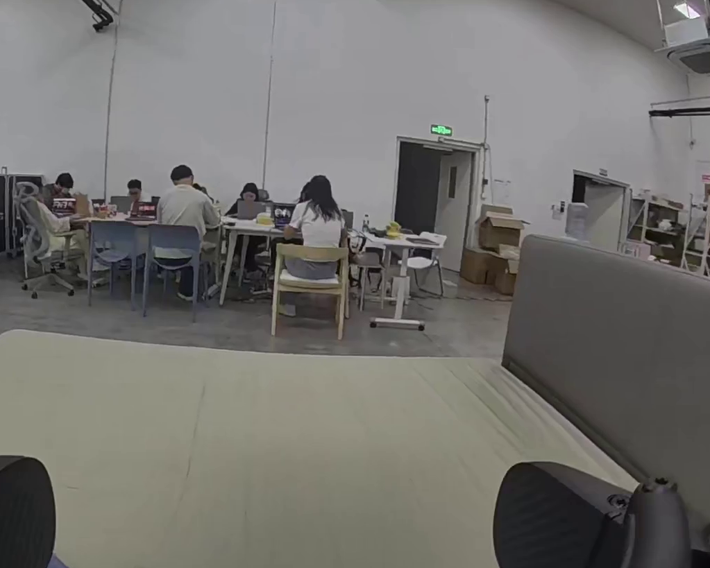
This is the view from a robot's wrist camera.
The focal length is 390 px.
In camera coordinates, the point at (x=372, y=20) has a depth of 5.45 m.
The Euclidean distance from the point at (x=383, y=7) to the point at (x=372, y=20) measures 0.34 m.
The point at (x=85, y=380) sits 0.96 m from the camera.
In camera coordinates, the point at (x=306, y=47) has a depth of 5.35 m.
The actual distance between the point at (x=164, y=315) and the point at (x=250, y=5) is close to 5.03 m.
